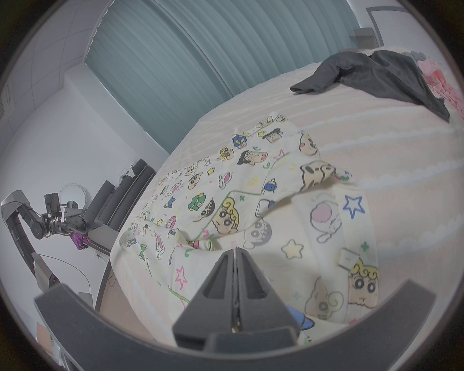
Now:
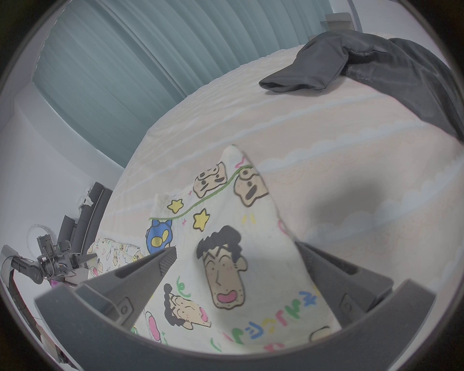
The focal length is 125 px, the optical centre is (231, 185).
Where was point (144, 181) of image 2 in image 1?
[213, 138]
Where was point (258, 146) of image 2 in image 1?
[285, 113]
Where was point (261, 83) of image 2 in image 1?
[291, 88]
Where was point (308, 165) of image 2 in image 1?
[303, 115]
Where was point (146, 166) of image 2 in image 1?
[211, 132]
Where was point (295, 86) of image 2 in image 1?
[307, 90]
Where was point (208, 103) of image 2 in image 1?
[256, 99]
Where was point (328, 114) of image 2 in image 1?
[318, 100]
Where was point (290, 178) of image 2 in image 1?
[296, 119]
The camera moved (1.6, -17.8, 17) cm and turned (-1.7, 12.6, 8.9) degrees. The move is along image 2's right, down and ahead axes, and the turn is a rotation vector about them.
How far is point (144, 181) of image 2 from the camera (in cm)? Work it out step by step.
In image 1: (213, 138)
Lens distortion: too large to triangulate
Depth by eye ≈ 28.8 cm
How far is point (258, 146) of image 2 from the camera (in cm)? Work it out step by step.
In image 1: (285, 113)
Lens distortion: too large to triangulate
Depth by eye ≈ 14.8 cm
